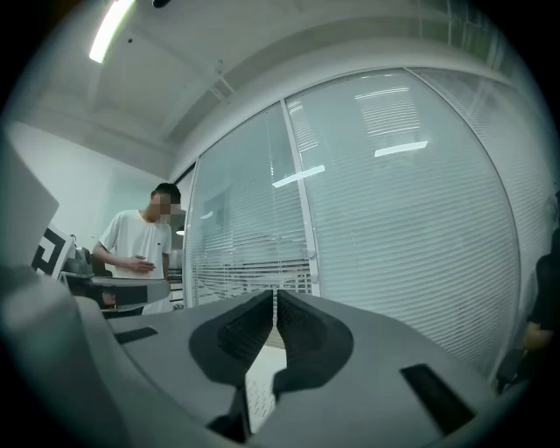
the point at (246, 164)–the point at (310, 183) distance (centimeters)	41
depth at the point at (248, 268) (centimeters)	58
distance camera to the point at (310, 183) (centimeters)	52
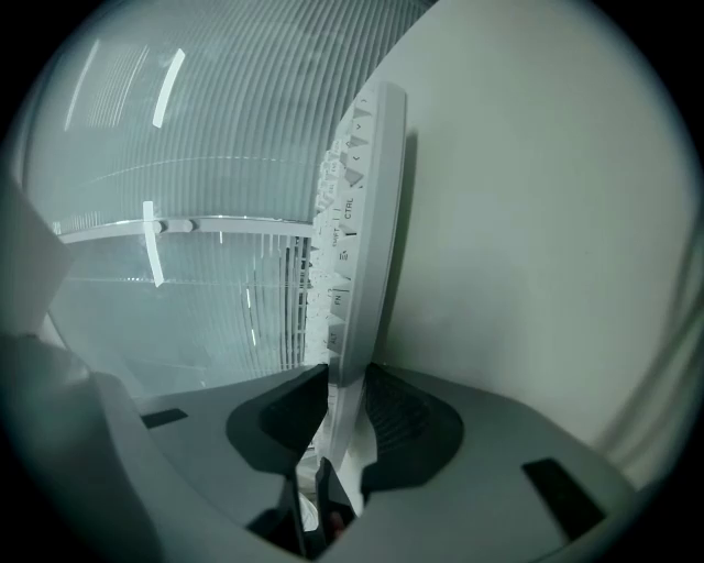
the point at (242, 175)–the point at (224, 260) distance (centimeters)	20
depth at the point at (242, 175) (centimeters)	28
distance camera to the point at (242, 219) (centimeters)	31
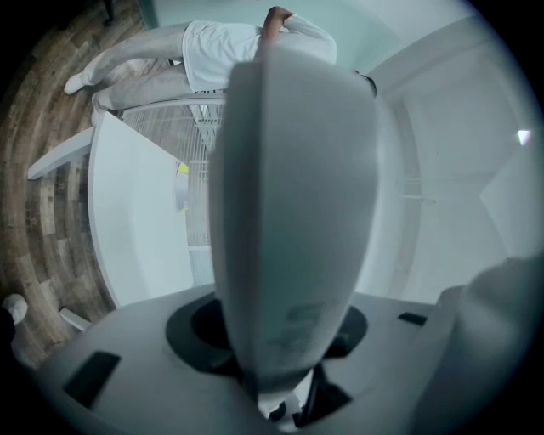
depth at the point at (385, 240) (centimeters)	41
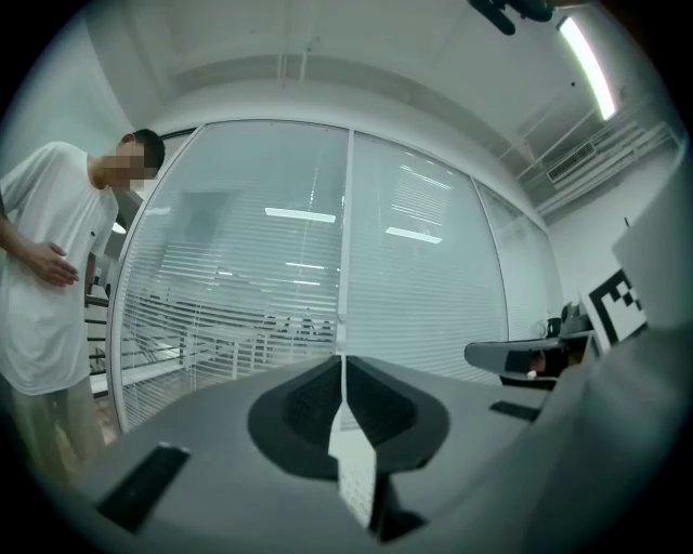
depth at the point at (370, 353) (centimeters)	50
